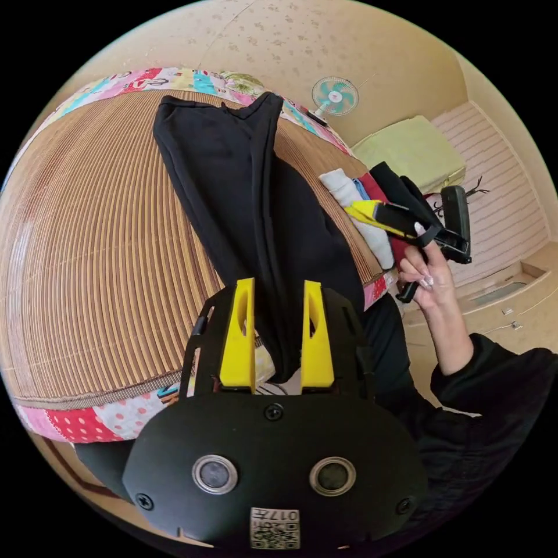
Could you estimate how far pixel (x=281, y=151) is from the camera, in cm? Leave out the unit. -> 40
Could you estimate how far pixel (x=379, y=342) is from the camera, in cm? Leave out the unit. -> 40
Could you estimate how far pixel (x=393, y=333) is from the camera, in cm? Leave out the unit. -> 41
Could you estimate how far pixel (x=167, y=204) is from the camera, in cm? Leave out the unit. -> 19
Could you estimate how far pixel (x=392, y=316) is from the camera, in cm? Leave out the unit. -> 44
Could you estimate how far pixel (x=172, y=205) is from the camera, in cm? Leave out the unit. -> 19
